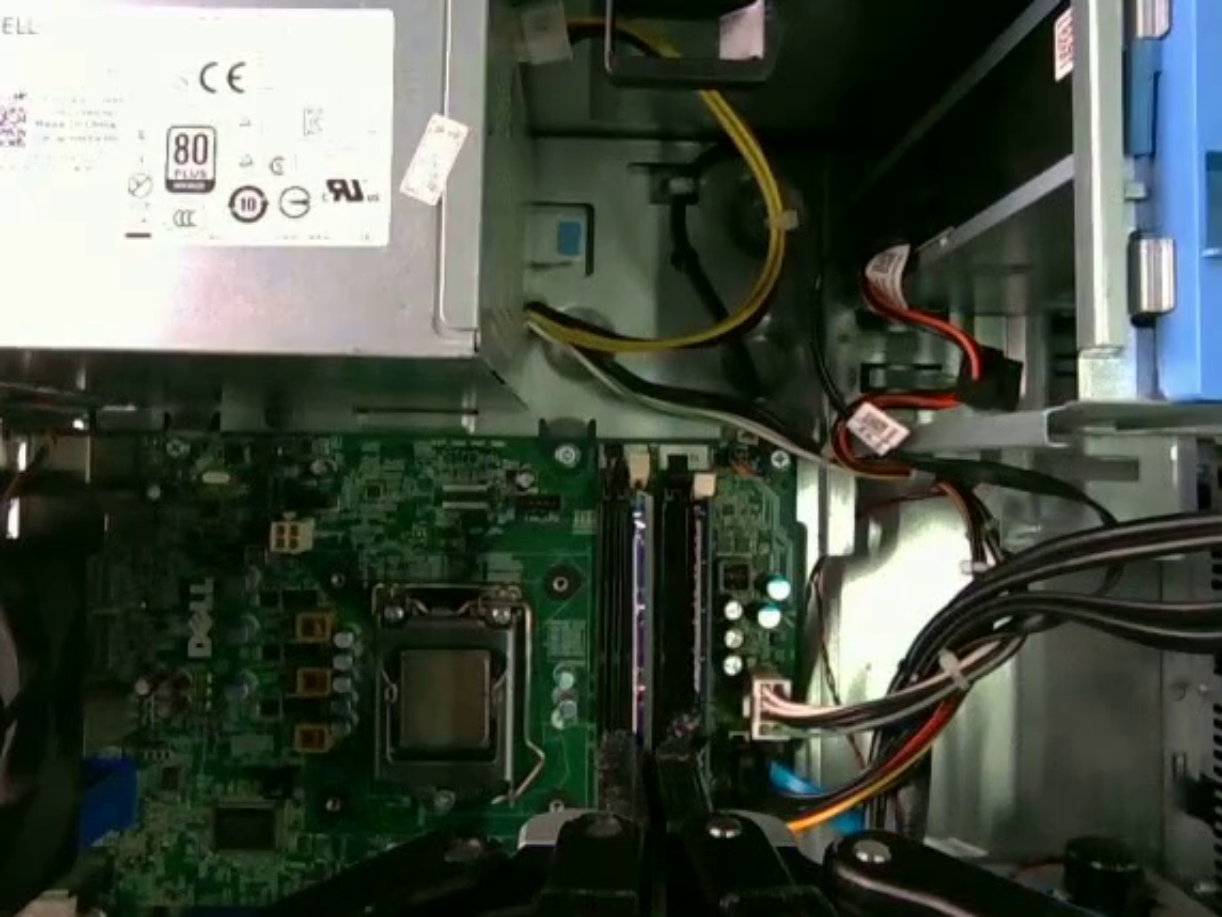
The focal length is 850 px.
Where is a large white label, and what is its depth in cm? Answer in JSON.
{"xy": [178, 127], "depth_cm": 14.8}
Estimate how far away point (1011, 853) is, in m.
0.30
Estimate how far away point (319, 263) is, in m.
0.15
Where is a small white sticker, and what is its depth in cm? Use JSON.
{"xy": [443, 137], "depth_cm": 14.9}
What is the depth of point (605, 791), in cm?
12.2
